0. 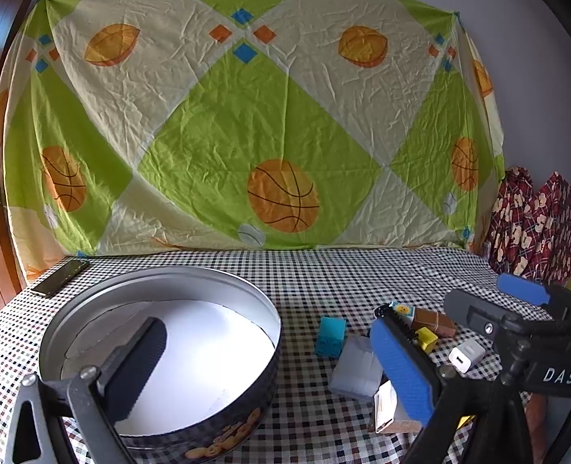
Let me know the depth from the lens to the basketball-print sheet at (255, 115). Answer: About 17.5 inches.
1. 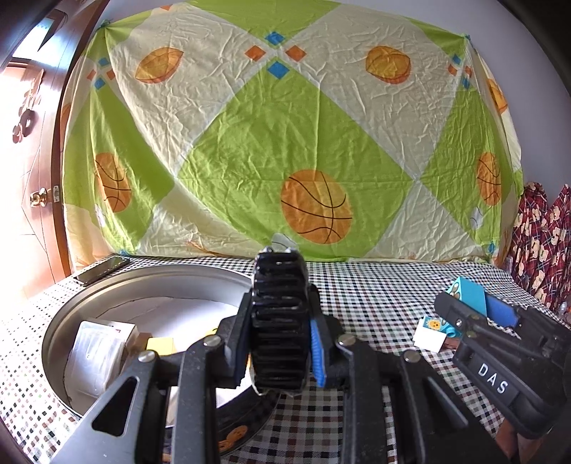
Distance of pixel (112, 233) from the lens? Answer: About 18.2 inches.
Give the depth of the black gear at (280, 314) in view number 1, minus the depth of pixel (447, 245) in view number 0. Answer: -21.0 inches.
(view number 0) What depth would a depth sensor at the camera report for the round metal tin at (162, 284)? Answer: About 12.9 inches.
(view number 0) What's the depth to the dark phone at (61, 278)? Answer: About 13.8 inches.
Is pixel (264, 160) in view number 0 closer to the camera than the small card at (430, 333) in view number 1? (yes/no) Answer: No.
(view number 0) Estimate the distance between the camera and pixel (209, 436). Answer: About 4.8 inches.
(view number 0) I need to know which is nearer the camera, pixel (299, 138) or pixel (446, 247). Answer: Pixel (299, 138).
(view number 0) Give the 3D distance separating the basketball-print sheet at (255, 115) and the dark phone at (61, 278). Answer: About 20.8 inches.
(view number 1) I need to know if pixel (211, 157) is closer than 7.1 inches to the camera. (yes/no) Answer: No.
